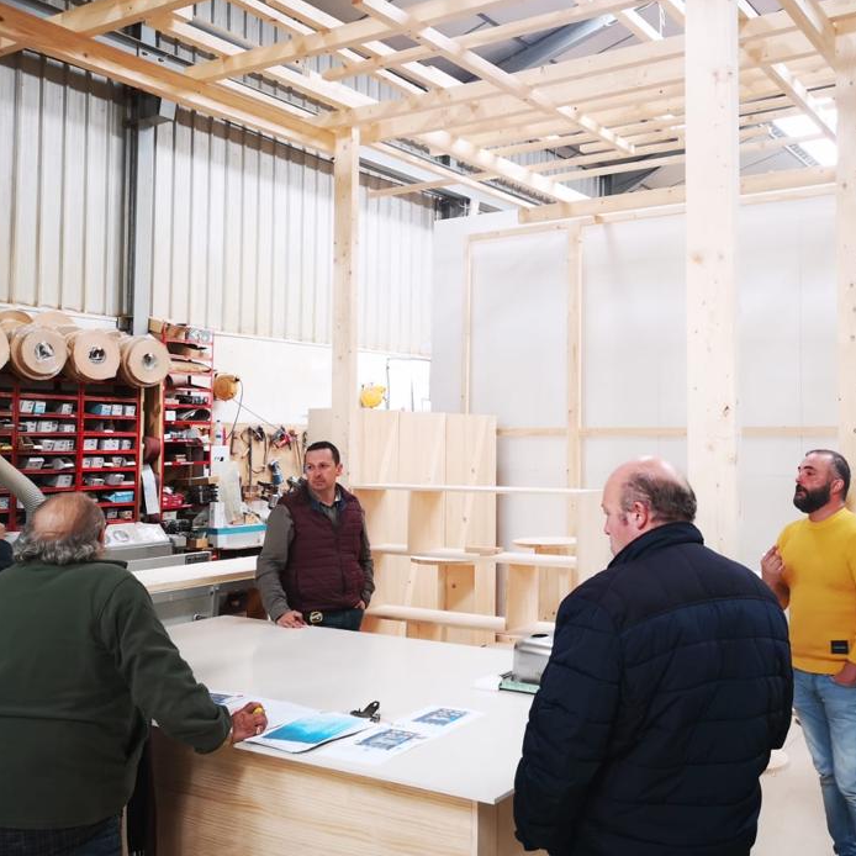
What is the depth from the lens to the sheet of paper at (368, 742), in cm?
281.6
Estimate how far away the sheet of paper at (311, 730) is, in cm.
292.2
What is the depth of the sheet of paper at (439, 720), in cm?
309.6
